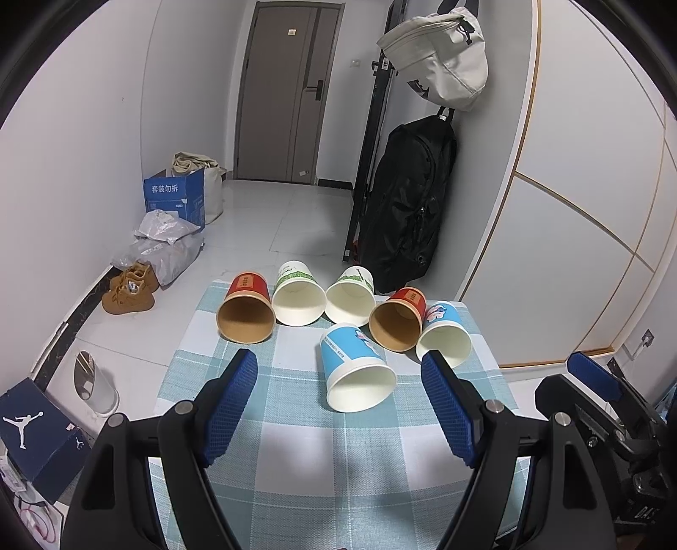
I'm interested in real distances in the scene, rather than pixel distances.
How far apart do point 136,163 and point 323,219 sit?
4.243 feet

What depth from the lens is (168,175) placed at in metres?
1.26

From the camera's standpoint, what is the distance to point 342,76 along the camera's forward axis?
1834mm

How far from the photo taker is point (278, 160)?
2.35 m

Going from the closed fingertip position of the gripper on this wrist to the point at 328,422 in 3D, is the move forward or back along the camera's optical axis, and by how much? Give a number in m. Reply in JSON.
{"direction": "forward", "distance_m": 0.113}

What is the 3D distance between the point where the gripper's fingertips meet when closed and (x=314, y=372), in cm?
17.8

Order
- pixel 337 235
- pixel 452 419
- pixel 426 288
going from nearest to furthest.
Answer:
pixel 452 419, pixel 426 288, pixel 337 235

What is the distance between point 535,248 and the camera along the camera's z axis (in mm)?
456

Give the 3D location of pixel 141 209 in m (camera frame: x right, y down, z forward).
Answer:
(-1.040, -0.420, 1.046)

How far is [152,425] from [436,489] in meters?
0.25

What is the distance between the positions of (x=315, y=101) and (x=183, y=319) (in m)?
2.23

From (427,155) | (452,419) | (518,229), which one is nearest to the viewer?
(452,419)

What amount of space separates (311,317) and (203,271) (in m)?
0.96

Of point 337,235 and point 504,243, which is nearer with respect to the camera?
point 504,243

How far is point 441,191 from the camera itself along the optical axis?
53.9 centimetres

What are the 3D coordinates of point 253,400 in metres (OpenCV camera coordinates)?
(-0.089, 0.119, 0.248)

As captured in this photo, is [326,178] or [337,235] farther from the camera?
[326,178]

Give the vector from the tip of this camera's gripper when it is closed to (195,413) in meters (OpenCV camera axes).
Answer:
(-0.045, 0.005, -0.064)

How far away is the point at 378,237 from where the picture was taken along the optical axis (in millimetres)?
650

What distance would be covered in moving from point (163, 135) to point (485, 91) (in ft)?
5.20

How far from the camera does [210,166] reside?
51.75 inches

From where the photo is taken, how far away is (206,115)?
153.2 cm

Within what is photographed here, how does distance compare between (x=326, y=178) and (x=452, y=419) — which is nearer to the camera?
(x=452, y=419)

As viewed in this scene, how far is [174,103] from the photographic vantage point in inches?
41.34

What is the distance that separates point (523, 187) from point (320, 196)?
6.666 feet

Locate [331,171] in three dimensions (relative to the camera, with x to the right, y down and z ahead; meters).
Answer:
(-0.069, -1.181, 2.444)

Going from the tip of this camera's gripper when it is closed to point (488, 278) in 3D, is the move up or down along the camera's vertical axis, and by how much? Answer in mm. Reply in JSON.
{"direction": "up", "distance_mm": 56}
